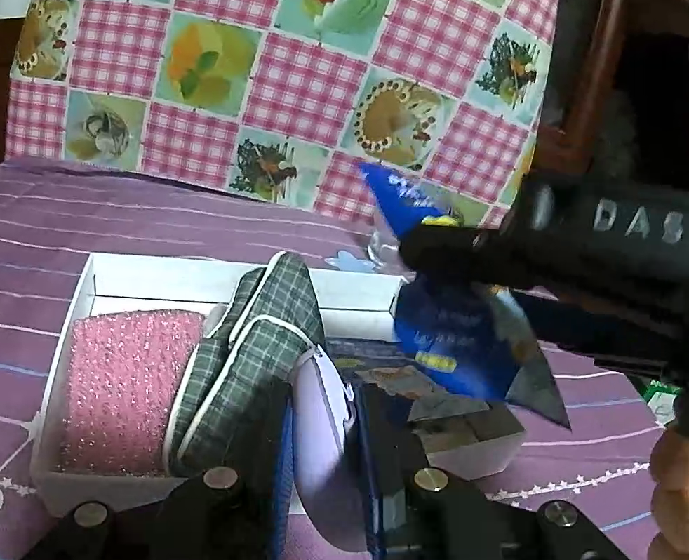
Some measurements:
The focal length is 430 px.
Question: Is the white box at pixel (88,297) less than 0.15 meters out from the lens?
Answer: no

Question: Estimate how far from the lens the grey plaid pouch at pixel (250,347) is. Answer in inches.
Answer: The camera is 7 inches from the grey plaid pouch at pixel (250,347).

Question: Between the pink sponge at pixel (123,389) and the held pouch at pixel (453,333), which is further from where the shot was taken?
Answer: The pink sponge is farther.

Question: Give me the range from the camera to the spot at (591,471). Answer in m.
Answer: 0.27 meters from the camera.

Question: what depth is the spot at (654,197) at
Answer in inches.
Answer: Its depth is about 3 inches.

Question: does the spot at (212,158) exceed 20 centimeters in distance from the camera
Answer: yes

